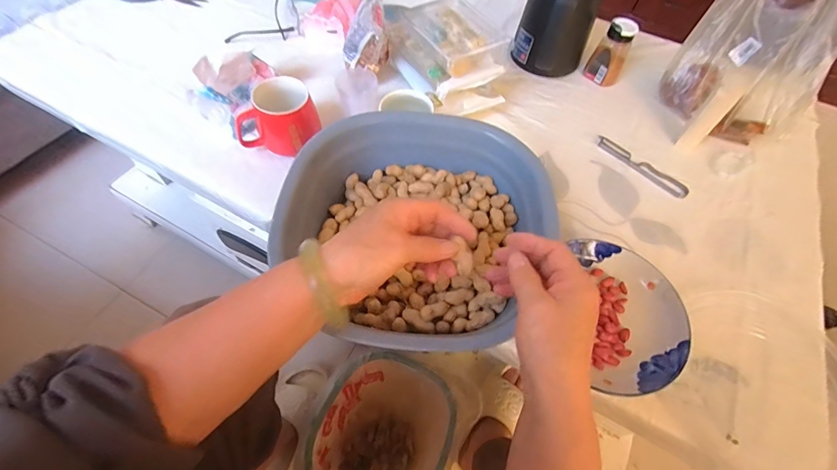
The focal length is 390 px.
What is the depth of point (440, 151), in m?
0.417
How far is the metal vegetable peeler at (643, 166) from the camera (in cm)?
62.7
